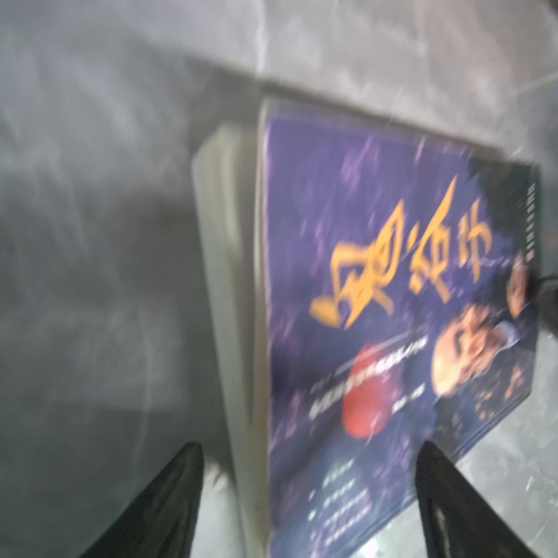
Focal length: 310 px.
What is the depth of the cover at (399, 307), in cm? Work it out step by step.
Real span ~ 15.5 cm
Edges: (399, 131), (401, 510)
Span in pixels = sqrt((401 - 399)**2 + (510 - 131)**2) = 379 px
Distance = focal length * real span / span in pixels = 310 * 15.5 / 379 = 12.7 cm
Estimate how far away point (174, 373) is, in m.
0.10
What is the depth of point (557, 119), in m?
0.27
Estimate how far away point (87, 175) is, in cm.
8.5
